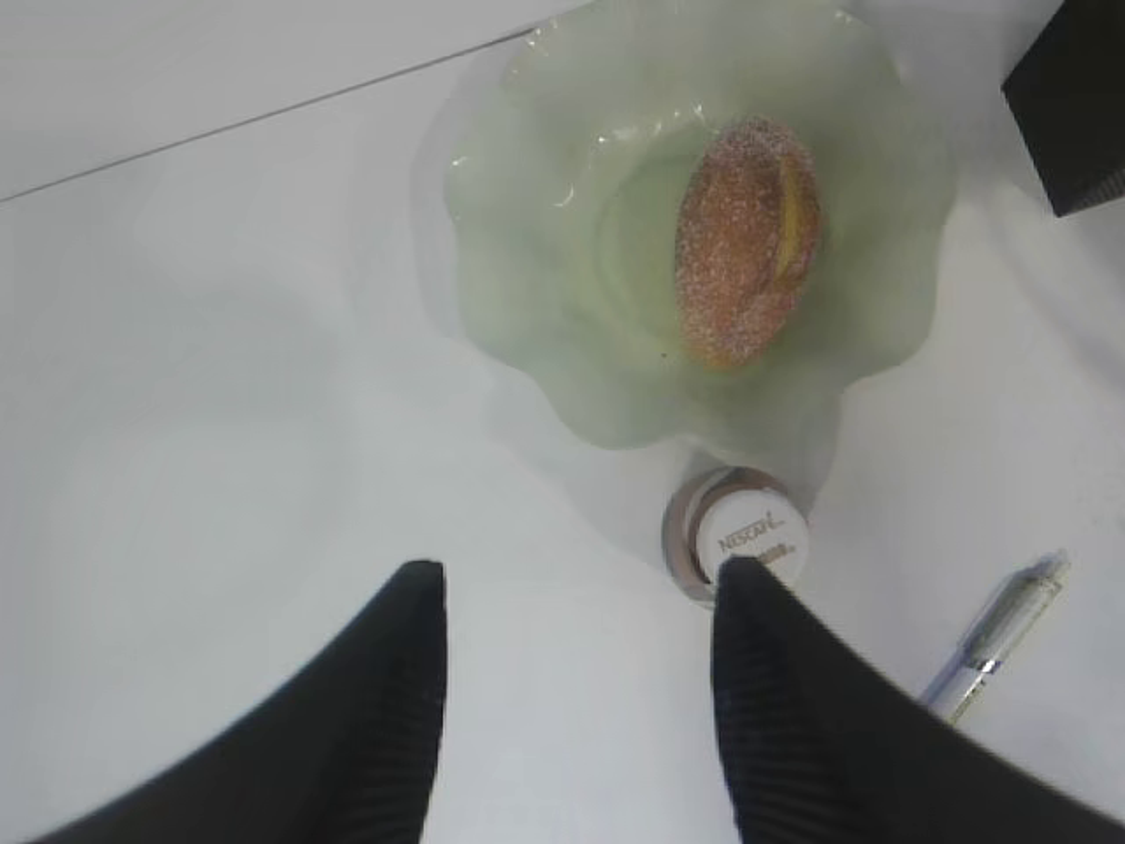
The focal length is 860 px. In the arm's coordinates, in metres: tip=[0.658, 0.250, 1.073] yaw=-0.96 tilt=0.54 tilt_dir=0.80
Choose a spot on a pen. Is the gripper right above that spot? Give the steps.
Pen: at (1006, 623)
Where the gripper would land: (642, 561)
Error right in the picture ~ 0.157 m
Error up in the picture ~ -0.023 m
Picture right, in the arm's axes = (cos(yaw), sin(yaw)) = (cos(-0.96), sin(-0.96)) = (0.574, -0.819)
Picture up, in the arm's axes = (-sin(yaw), cos(yaw)) = (0.819, 0.574)
Move = error right * picture right + error up * picture up = 0.157 * (0.574, -0.819) + (-0.023) * (0.819, 0.574) = (0.071, -0.142) m
Target = tip + move = (0.658, 0.250) + (0.071, -0.142) = (0.729, 0.108) m
Distance to move = sqrt(0.071**2 + (-0.142)**2) = 0.159 m
Lined up (within 0.02 m)? 0.159 >= 0.02, so no
